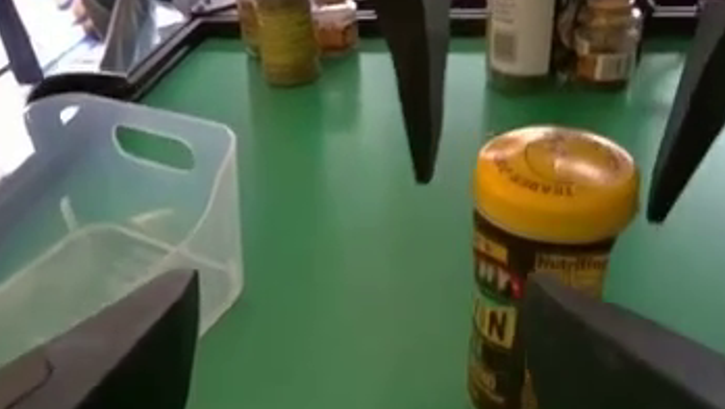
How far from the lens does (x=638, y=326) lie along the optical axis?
0.087m

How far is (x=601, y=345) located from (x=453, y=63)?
0.467 meters

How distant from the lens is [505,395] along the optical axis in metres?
0.246

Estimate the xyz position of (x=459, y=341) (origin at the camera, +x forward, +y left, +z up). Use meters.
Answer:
(0.300, -0.041, -0.059)

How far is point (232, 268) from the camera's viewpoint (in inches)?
12.54

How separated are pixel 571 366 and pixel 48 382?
64 millimetres

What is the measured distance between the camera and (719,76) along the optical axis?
0.199 meters

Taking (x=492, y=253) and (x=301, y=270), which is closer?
(x=492, y=253)

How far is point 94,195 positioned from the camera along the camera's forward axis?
1.235 feet

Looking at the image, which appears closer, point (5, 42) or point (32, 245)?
point (32, 245)

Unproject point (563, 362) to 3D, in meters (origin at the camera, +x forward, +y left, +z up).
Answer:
(0.094, -0.027, -0.021)

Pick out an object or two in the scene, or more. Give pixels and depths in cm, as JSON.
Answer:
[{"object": "bright yellow lid", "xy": [555, 186], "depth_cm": 20.1}]

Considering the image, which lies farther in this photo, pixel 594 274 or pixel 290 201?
pixel 290 201

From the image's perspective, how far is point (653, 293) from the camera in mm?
316

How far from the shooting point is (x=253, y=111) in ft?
1.620

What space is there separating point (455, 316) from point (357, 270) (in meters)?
0.056

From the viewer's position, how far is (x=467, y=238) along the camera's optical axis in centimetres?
35.7

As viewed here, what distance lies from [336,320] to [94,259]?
142 mm
